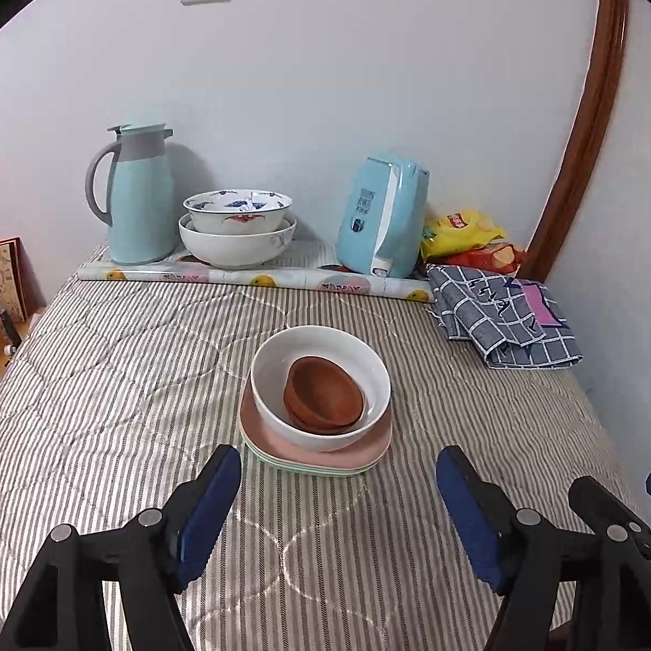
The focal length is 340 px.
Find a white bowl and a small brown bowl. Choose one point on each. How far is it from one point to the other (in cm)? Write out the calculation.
White bowl: pixel (273, 359), depth ≈ 29.6 cm
Small brown bowl: pixel (321, 398), depth ≈ 29.4 cm
Difference in the image plane ≈ 5.6 cm
Depth difference = 29.6 - 29.4 = 0.2 cm
Distance = √(difference in the image plane² + depth difference²) = √(5.6² + 0.2²) = 5.6 cm
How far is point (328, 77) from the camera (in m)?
0.42
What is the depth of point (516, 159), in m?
0.55
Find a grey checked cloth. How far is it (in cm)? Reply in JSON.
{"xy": [518, 327], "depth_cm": 49.1}
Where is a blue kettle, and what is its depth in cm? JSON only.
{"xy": [140, 219], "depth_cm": 43.0}
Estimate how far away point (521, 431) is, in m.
0.38
